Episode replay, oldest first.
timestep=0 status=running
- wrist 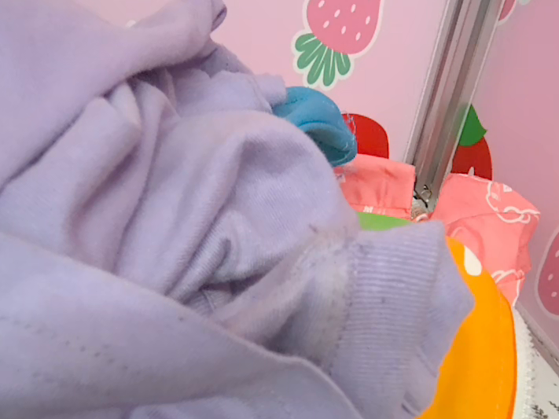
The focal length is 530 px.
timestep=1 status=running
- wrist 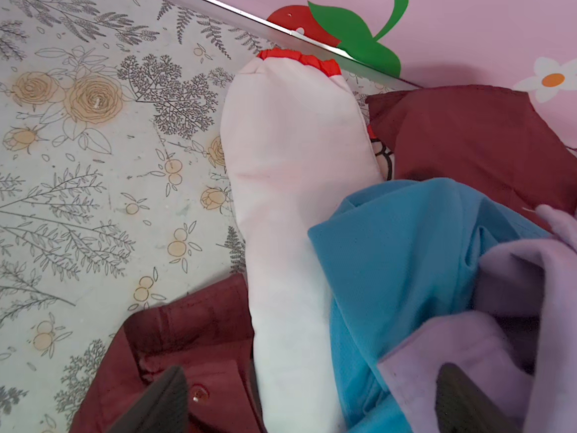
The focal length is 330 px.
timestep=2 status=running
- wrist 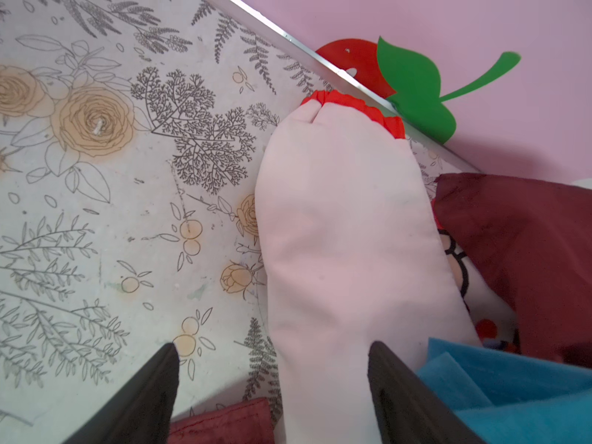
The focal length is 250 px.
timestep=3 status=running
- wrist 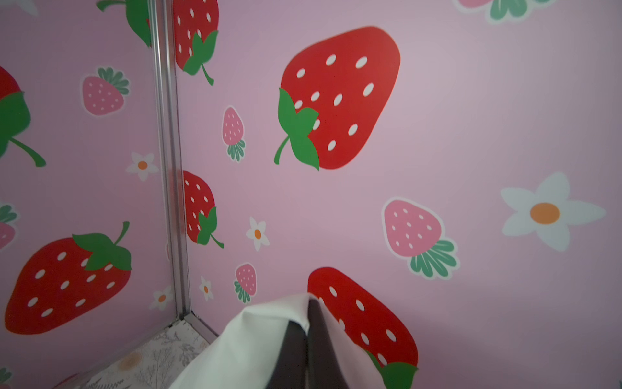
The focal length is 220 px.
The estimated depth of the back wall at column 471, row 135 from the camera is 21.8 cm.
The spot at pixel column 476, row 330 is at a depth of 23.7 cm.
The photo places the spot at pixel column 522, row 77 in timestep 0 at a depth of 43.6 cm.
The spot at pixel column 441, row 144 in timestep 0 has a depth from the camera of 52.4 cm.
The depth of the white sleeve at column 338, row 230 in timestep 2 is 14.4 cm.
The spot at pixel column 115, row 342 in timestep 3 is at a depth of 51.2 cm.
